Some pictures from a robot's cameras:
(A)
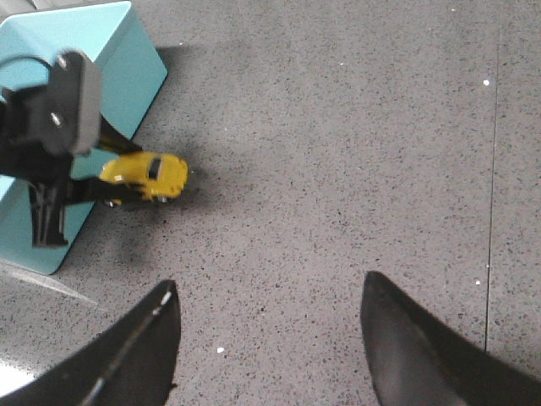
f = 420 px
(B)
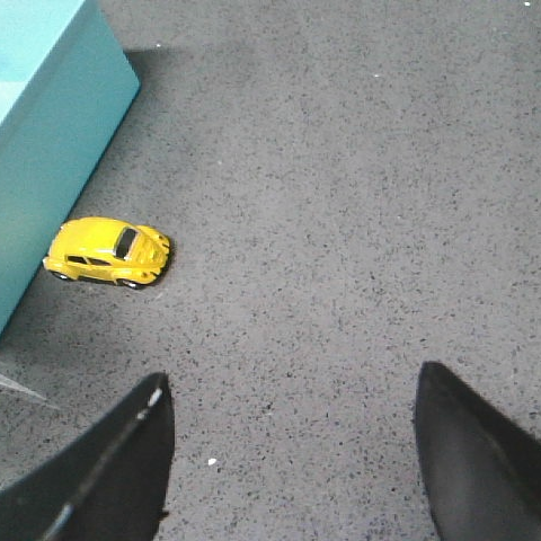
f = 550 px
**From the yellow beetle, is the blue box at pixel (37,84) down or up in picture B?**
Up

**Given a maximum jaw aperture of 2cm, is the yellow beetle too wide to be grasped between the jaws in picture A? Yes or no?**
Yes

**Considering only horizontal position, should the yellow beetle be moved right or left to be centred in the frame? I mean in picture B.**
Right

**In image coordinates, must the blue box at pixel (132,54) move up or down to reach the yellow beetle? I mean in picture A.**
Down

